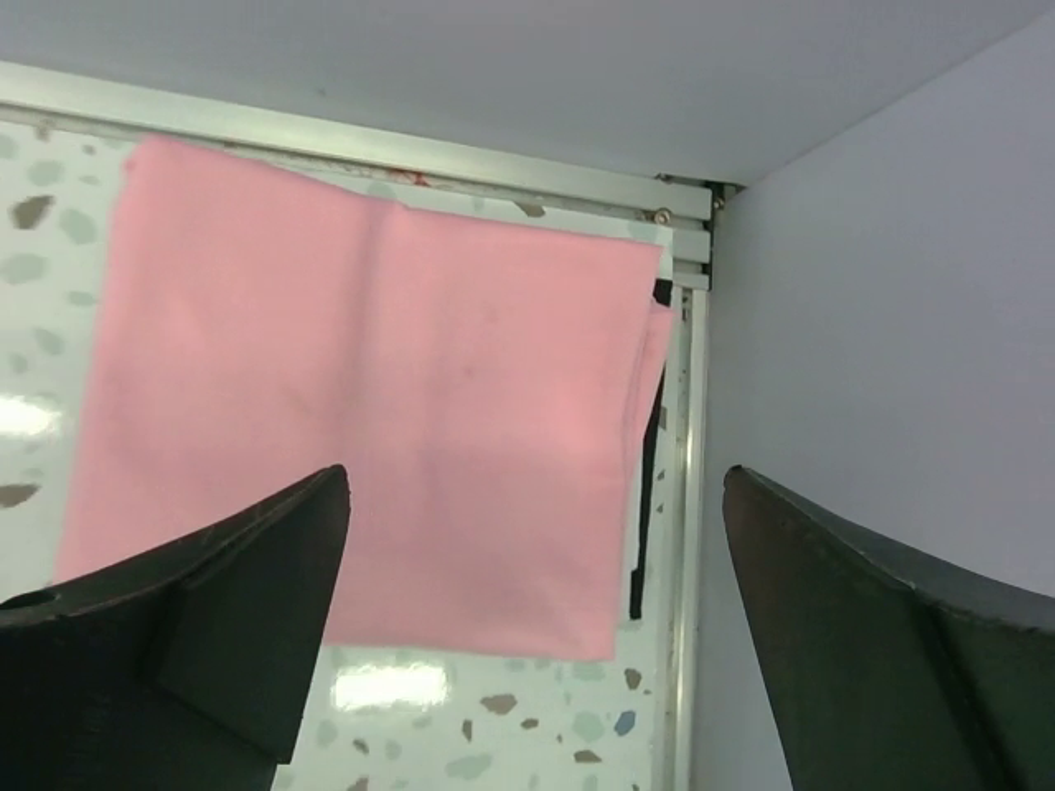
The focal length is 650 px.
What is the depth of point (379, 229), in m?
0.305
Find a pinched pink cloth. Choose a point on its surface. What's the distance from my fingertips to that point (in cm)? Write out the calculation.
Where the fingertips would meet: at (534, 483), depth ≈ 14.9 cm
Pinched pink cloth: at (294, 325), depth ≈ 27.9 cm
Forward = object depth - fingertip depth = 27.9 - 14.9 = 13.0 cm
Right of the fingertips ≈ -10.5 cm
Down from the fingertips ≈ -5.2 cm
Total distance = √(forward² + right² + down²) = √(13.0² + (-10.5)² + (-5.2)²) = 17.5 cm
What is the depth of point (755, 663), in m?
0.392
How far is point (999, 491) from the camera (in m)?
0.259
